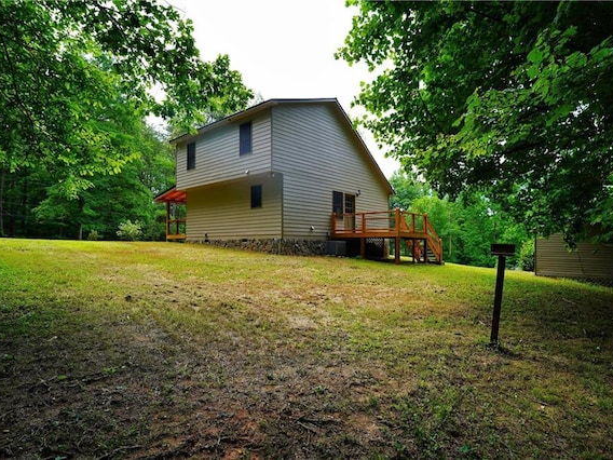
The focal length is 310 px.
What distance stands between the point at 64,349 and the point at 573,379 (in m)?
5.40

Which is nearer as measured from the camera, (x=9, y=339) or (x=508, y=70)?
(x=9, y=339)

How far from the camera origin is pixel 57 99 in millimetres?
5141

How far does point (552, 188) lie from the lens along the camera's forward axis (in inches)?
242

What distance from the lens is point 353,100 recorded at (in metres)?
6.83

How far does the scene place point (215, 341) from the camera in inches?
152

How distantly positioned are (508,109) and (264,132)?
1034 cm

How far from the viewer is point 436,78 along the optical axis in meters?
5.47

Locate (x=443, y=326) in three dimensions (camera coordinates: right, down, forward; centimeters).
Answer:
(211, 149, 466)

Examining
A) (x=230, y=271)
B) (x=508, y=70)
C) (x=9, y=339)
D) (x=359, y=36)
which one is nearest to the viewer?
(x=9, y=339)

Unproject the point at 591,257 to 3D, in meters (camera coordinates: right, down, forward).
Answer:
(10.04, 0.97, 10.45)

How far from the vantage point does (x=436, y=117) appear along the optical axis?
6.02 meters

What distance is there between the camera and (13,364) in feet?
10.1

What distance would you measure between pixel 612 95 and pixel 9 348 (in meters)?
7.43

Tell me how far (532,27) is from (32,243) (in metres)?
14.7

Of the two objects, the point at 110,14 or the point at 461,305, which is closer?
the point at 110,14

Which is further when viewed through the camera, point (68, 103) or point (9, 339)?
point (68, 103)

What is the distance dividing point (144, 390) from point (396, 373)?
2382 millimetres

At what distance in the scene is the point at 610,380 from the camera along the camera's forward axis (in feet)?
10.2

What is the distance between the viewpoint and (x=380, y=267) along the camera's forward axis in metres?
10.8

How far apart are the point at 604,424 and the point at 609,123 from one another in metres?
4.27

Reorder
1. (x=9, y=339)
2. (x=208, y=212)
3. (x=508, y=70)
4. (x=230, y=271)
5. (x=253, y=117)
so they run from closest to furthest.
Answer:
(x=9, y=339) → (x=508, y=70) → (x=230, y=271) → (x=253, y=117) → (x=208, y=212)

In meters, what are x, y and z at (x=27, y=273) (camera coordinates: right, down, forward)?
(-5.61, 0.88, 6.39)
